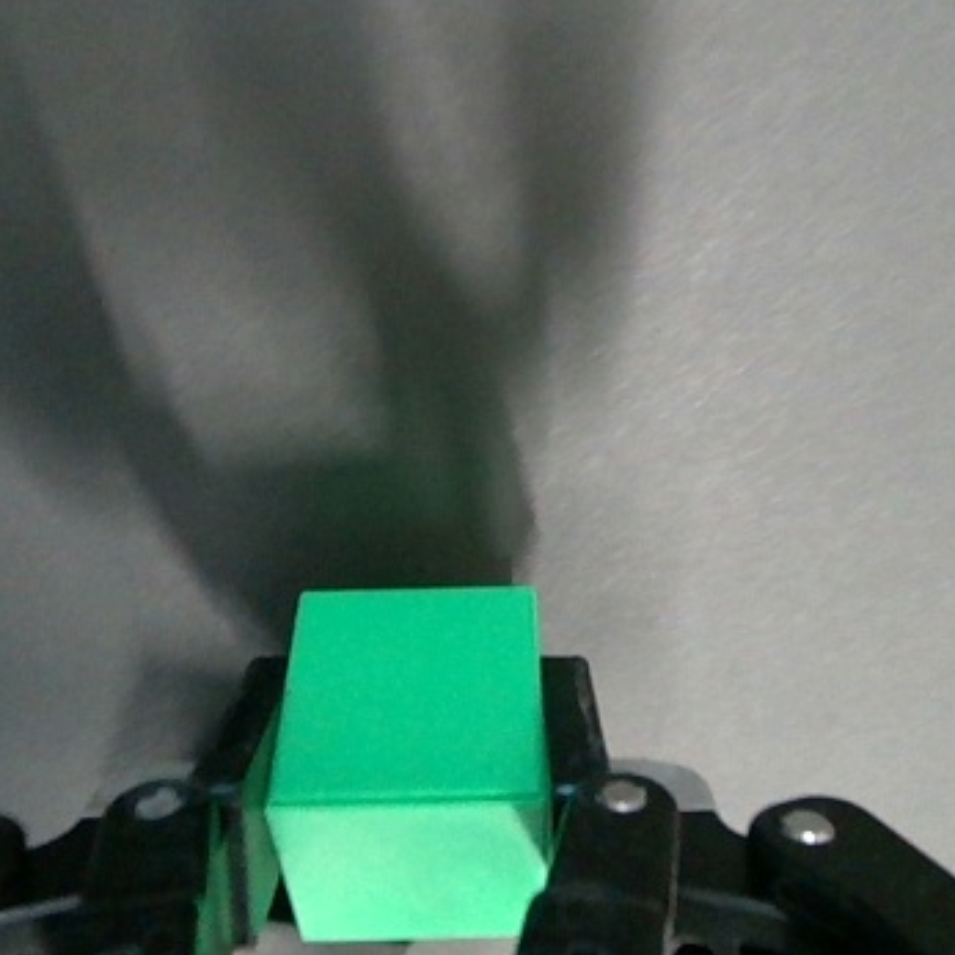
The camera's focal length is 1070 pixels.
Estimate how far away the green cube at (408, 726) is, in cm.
13.8
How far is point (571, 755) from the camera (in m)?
0.130
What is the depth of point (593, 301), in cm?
14.0
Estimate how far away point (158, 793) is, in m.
0.120
